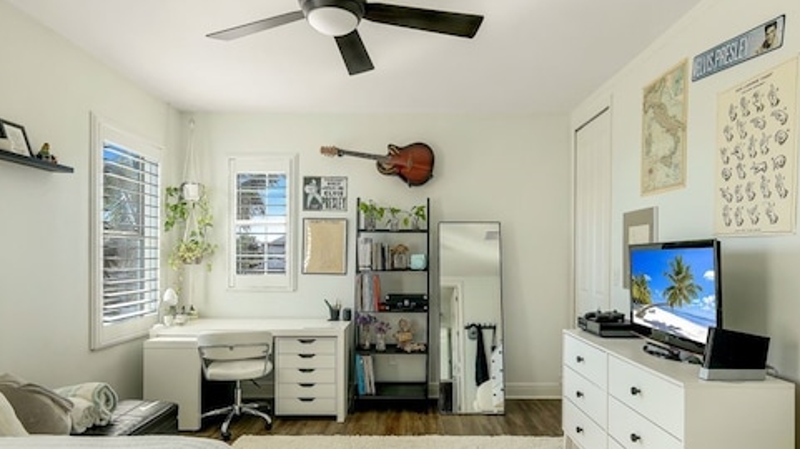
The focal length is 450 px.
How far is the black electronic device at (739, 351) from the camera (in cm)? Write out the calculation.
Endpoints: (704, 354), (768, 354)
True size ≈ 24.3 cm
Size in pixels = 768 - 704 = 64 px
Depth = focal length * true size / size in pixels = 450 * 24.3 / 64 = 170.9 cm
